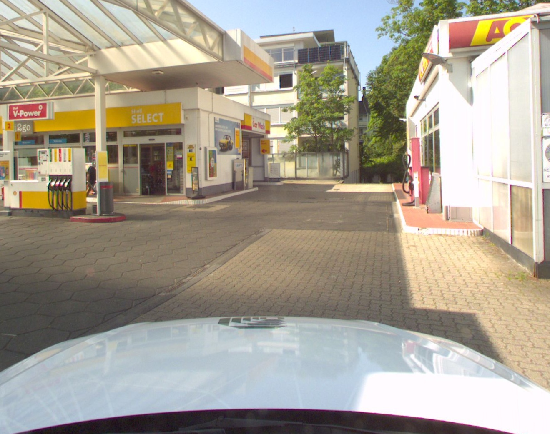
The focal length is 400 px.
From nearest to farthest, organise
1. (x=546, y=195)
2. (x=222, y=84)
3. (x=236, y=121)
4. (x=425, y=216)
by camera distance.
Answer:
1. (x=546, y=195)
2. (x=425, y=216)
3. (x=222, y=84)
4. (x=236, y=121)

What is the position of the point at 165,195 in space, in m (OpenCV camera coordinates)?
(-4.46, -0.88, 15.99)

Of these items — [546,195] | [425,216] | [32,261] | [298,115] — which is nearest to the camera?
[546,195]

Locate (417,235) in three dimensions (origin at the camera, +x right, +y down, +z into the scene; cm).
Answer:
(274, 33, 826)

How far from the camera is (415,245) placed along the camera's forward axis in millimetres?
7424

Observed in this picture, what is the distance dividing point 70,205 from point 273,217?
18.4 ft

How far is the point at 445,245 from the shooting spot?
24.3 ft

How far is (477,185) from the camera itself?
913cm

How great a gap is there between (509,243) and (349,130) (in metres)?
25.0

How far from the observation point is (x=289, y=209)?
12.3 metres

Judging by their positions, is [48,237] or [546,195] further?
[48,237]

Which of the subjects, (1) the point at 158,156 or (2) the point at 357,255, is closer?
(2) the point at 357,255

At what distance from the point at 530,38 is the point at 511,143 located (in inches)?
65.2

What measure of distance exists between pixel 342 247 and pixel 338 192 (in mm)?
11796

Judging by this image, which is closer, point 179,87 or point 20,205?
point 20,205

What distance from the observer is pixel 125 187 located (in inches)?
650

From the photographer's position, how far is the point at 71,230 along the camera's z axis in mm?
9059

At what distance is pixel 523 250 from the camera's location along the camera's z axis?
239 inches

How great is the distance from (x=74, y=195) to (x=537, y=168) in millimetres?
10435

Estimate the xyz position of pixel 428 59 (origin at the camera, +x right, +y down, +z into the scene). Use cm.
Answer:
(331, -340, 871)

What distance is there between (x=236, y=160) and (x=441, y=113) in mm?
11644

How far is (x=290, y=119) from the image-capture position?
32.7 metres

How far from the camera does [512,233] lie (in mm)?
6677
